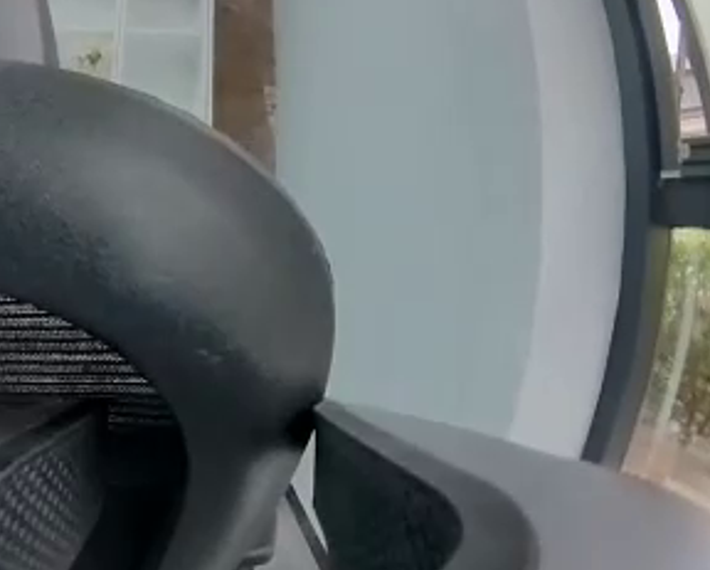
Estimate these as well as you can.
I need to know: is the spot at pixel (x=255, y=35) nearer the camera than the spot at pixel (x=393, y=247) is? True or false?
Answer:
false
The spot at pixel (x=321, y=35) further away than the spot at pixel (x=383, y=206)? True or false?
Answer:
true
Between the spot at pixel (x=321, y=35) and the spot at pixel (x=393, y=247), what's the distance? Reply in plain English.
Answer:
I'd say 69.0 centimeters.
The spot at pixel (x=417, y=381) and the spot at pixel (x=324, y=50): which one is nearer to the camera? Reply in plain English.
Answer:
The spot at pixel (x=417, y=381) is closer.
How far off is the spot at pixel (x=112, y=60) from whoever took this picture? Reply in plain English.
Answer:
Depth: 79.7 centimeters.
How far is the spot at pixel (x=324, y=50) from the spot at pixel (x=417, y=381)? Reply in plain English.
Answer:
They're about 89.9 centimeters apart.
